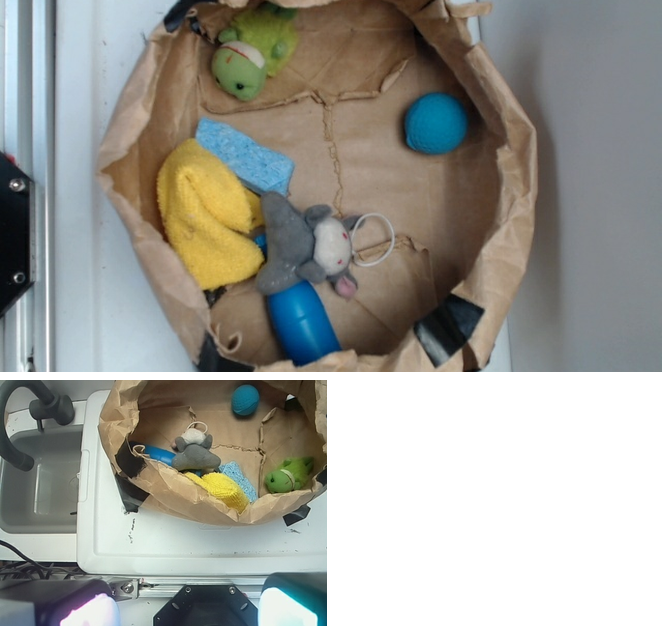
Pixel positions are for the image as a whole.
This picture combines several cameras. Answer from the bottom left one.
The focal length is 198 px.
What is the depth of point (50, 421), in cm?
32.3
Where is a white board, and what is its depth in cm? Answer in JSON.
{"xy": [208, 546], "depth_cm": 27.9}
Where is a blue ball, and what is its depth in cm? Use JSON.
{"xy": [245, 400], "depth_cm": 26.4}
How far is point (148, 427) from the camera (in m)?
0.296
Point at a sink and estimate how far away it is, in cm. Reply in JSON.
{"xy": [38, 482], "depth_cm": 36.9}
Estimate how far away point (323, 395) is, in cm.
18.5
